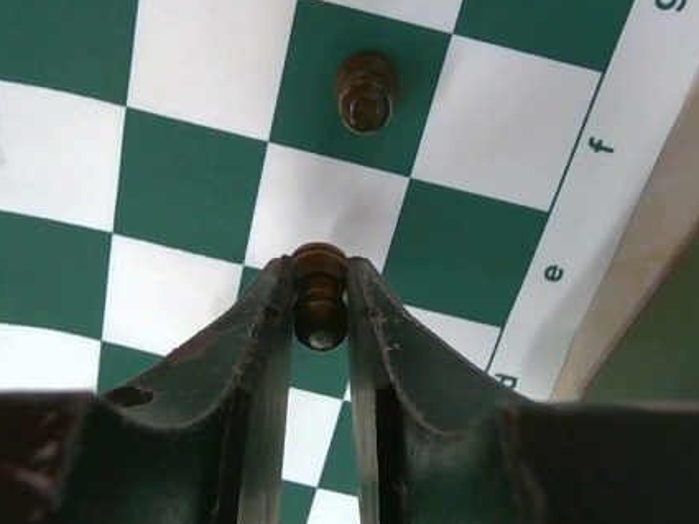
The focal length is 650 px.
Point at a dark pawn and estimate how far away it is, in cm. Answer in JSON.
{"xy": [323, 307], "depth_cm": 13.7}
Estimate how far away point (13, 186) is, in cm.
17.2
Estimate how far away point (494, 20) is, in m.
0.148
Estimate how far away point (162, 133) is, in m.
0.164
